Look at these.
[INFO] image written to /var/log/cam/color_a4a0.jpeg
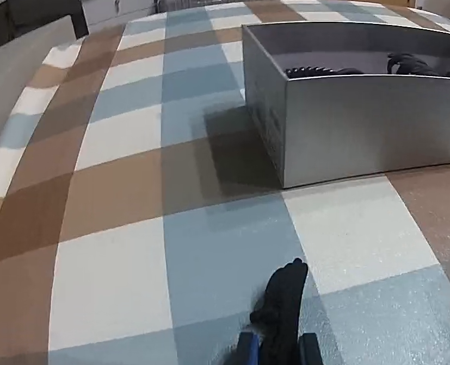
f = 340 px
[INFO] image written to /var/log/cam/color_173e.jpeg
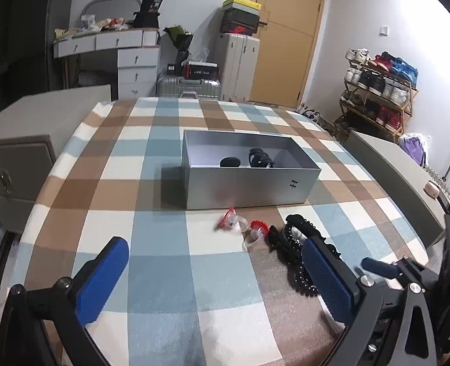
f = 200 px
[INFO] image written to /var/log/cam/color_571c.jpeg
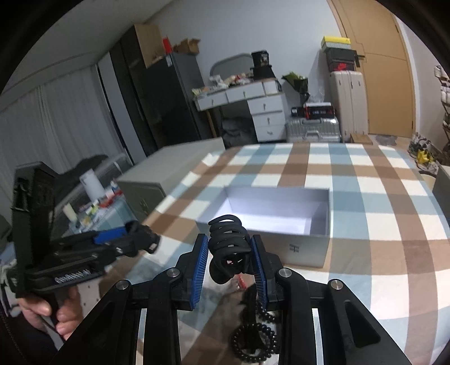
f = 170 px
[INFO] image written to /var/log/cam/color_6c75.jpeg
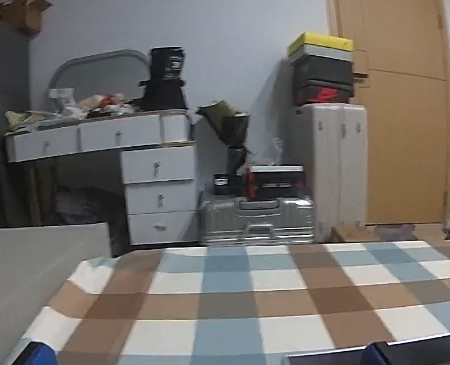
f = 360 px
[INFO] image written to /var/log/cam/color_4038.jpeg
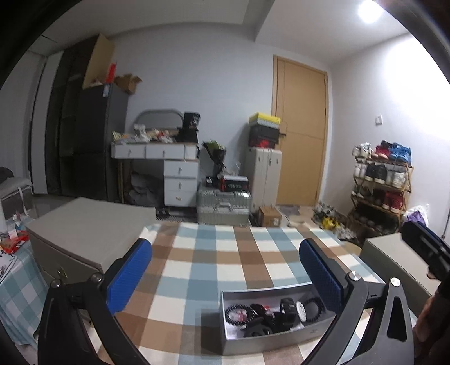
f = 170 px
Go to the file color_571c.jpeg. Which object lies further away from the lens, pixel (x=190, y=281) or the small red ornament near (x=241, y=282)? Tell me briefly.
The small red ornament near (x=241, y=282), by depth.
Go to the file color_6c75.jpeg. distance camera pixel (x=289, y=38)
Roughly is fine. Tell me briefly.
Somewhere near 2006 millimetres.
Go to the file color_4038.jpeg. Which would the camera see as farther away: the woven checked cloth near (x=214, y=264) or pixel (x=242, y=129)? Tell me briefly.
Pixel (x=242, y=129) is the farther one.
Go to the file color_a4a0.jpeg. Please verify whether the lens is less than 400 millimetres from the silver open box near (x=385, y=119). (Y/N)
Y
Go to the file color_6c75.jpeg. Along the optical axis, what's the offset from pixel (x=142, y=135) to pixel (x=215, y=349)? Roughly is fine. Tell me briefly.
I'd say -1303 millimetres.
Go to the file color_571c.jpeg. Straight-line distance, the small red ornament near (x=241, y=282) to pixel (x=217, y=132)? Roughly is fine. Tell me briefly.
approx 2139 millimetres
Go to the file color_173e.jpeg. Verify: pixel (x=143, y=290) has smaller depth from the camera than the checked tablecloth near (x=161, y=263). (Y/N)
Y
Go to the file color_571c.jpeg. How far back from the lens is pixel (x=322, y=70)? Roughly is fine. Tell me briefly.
1348 millimetres from the camera.
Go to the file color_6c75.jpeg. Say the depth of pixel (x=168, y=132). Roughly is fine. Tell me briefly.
I'd estimate 1625 millimetres.
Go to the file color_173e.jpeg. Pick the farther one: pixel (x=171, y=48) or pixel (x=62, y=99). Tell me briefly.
Pixel (x=171, y=48).
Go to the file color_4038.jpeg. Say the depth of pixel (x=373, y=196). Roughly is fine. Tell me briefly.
The depth is 1167 millimetres.
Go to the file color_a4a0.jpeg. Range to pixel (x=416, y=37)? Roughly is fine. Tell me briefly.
Somewhere near 218 millimetres.
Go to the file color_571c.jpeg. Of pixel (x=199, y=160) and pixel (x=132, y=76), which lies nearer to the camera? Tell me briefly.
The nearer one is pixel (x=199, y=160).
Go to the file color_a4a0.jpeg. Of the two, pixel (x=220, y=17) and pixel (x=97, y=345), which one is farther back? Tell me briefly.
Pixel (x=220, y=17), it's more distant.
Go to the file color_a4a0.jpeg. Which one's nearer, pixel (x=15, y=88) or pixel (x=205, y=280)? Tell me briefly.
It looks like pixel (x=205, y=280) is nearer.
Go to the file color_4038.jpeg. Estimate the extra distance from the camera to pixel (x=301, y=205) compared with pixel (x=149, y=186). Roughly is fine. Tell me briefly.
That's about 573 millimetres.
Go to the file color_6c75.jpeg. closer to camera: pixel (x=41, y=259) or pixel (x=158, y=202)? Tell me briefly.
Pixel (x=41, y=259) is nearer.
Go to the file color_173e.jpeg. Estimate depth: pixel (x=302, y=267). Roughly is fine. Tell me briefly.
Maybe 199 millimetres.
